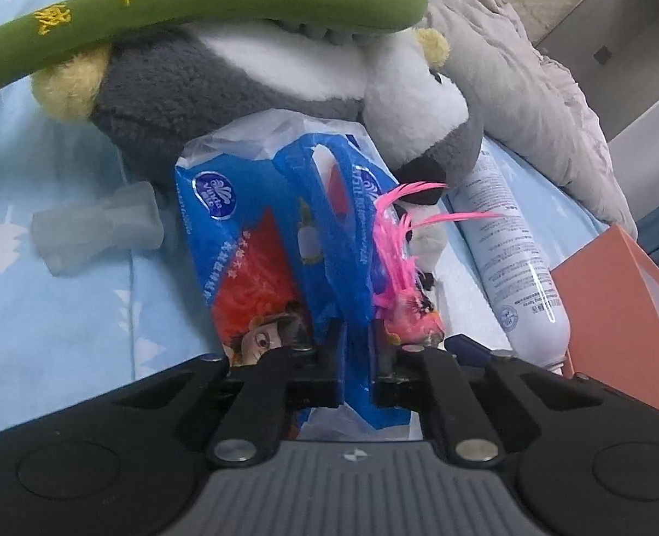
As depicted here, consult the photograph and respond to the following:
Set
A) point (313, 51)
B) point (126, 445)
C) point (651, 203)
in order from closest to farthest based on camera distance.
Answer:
point (126, 445), point (313, 51), point (651, 203)

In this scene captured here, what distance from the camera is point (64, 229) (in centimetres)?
15.9

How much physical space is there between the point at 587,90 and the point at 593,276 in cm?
195.4

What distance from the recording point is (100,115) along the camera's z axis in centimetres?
14.7

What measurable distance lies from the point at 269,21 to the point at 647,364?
13.39 inches

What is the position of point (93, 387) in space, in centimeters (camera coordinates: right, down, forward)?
(-9.6, 5.0, 14.2)

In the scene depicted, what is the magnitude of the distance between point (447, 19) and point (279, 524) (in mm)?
547

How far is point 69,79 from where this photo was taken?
12.9 centimetres

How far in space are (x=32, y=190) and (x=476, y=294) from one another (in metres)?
0.30

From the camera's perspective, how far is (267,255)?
157mm

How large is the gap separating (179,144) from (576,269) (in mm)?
347

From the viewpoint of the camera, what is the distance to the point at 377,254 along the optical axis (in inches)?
5.84

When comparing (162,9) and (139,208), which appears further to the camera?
(139,208)

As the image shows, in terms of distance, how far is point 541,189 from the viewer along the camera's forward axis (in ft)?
1.77

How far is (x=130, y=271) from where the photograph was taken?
175mm

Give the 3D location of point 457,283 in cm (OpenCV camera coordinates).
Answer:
(9.3, 1.2, 29.0)

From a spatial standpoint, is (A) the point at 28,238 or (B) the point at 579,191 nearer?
(A) the point at 28,238

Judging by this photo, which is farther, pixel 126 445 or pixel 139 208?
pixel 139 208

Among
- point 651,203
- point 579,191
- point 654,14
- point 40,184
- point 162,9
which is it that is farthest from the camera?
point 651,203

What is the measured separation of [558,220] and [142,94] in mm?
552

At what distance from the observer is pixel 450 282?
0.28 meters

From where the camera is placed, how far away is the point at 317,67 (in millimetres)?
200

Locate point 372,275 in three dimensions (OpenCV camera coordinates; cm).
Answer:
(1.5, 0.3, 14.6)
